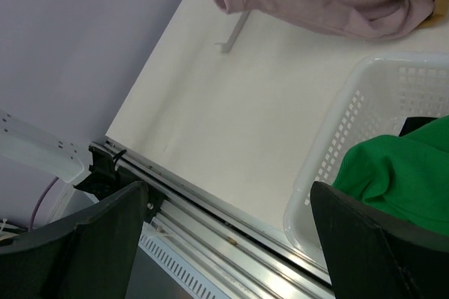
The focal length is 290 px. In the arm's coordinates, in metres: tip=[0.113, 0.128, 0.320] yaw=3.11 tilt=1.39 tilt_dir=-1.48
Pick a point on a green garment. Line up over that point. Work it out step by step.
Green garment: pixel (411, 175)
Going straight down, the gripper lands at: (362, 256)
Offset right in the picture ≈ 0.081 m
Offset up in the picture ≈ 0.041 m
Picture right, in the arm's axes = (cos(yaw), sin(yaw)) = (cos(3.11), sin(3.11)) = (-1.000, 0.032)
Picture up, in the arm's axes = (-sin(yaw), cos(yaw)) = (-0.032, -1.000)
Move = offset right × picture right + offset up × picture up = 0.081 × (-1.000, 0.032) + 0.041 × (-0.032, -1.000) = (-0.082, -0.038) m
Goal = tip + move = (0.113, 0.128) + (-0.082, -0.038) = (0.031, 0.090) m
Length of the move = √((-0.082)² + (-0.038)²) = 0.090 m
Lined up already (within 0.02 m)? 0.090 ≥ 0.02, so no
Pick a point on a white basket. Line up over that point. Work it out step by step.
White basket: pixel (391, 87)
Going straight down, the gripper lands at: (362, 256)
Offset right in the picture ≈ 0.090 m
Offset up in the picture ≈ 0.194 m
Picture right, in the arm's axes = (cos(yaw), sin(yaw)) = (cos(3.11), sin(3.11)) = (-1.000, 0.032)
Picture up, in the arm's axes = (-sin(yaw), cos(yaw)) = (-0.032, -1.000)
Move = offset right × picture right + offset up × picture up = 0.090 × (-1.000, 0.032) + 0.194 × (-0.032, -1.000) = (-0.096, -0.191) m
Goal = tip + move = (0.113, 0.128) + (-0.096, -0.191) = (0.017, -0.063) m
Length of the move = √((-0.096)² + (-0.191)²) = 0.214 m
Lined up already (within 0.02 m)? 0.214 ≥ 0.02, so no
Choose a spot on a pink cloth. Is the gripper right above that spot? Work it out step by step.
Pink cloth: pixel (366, 3)
Going straight down, the gripper lands at: (362, 256)
Offset right in the picture ≈ 0.096 m
Offset up in the picture ≈ 0.356 m
Picture right, in the arm's axes = (cos(yaw), sin(yaw)) = (cos(3.11), sin(3.11)) = (-1.000, 0.032)
Picture up, in the arm's axes = (-sin(yaw), cos(yaw)) = (-0.032, -1.000)
Move = offset right × picture right + offset up × picture up = 0.096 × (-1.000, 0.032) + 0.356 × (-0.032, -1.000) = (-0.107, -0.353) m
Goal = tip + move = (0.113, 0.128) + (-0.107, -0.353) = (0.006, -0.225) m
Length of the move = √((-0.107)² + (-0.353)²) = 0.369 m
Lined up (within 0.02 m)? 0.369 ≥ 0.02, so no
